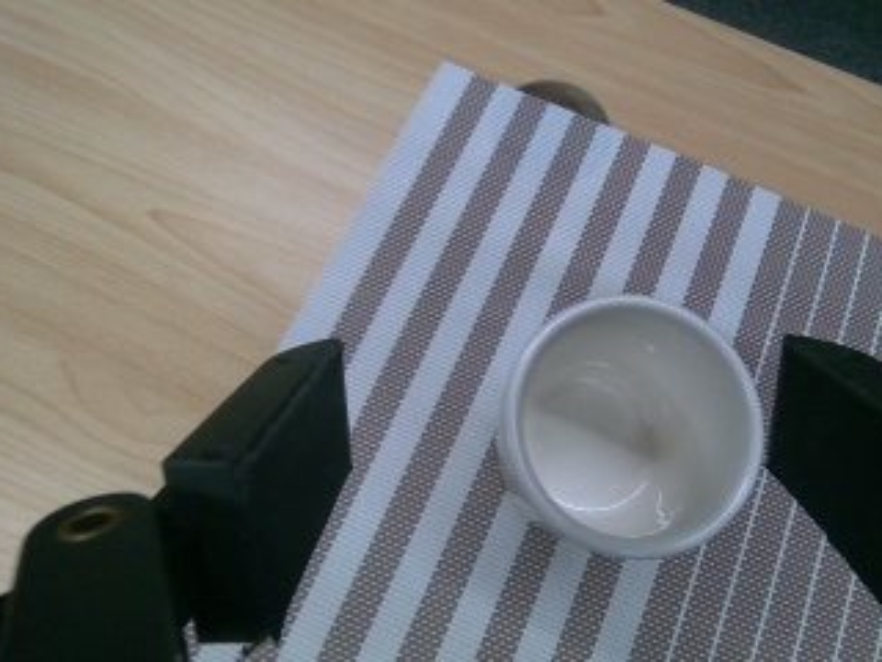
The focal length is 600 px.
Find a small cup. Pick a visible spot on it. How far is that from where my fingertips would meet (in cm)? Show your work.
Where the fingertips would meet: pixel (555, 377), depth ≈ 11.2 cm
Small cup: pixel (629, 431), depth ≈ 20.3 cm
Forward = object depth − fingertip depth = 20.3 − 11.2 = 9.1 cm
Right of the fingertips ≈ 3.2 cm
Down from the fingertips ≈ 2.5 cm
Total distance = √(forward² + right² + down²) = √(9.1² + 3.2² + 2.5²) = 10.0 cm
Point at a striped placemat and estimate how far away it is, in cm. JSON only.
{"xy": [533, 213], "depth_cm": 23.3}
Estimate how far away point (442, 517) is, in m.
0.200
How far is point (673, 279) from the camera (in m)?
0.229
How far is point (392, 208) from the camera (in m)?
0.230
